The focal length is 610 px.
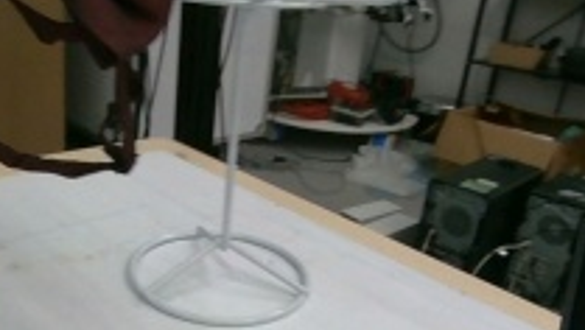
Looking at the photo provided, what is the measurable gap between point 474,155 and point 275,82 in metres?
0.979

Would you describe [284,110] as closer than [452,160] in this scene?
No

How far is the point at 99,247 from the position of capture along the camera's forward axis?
1.548 ft

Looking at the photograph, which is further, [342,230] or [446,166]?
[446,166]

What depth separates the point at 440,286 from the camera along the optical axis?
490 mm

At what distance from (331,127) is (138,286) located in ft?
8.200

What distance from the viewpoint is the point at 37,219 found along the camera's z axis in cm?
50.8

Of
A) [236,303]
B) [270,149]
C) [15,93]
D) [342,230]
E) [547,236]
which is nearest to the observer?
[236,303]

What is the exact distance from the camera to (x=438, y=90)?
3469 mm

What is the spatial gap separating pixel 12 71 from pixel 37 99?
4.73 inches

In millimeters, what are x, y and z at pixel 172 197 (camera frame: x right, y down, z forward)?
(-119, 32, 591)

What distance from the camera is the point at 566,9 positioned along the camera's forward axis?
3069mm

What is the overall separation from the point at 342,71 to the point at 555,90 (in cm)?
98.6

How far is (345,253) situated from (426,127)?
276.1 centimetres

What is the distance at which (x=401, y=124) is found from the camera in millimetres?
3087

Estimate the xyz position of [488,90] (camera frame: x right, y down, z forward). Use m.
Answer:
(0.980, -0.368, 3.319)

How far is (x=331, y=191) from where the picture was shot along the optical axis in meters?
2.545

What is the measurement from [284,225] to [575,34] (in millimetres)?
2887

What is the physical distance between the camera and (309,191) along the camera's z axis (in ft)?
8.248

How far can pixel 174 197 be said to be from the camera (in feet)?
1.941

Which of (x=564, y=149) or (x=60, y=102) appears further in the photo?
(x=564, y=149)

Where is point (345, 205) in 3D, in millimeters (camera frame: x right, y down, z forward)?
(198, 161, 2412)

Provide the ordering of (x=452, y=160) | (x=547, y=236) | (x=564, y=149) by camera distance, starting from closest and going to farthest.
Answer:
(x=547, y=236) → (x=564, y=149) → (x=452, y=160)
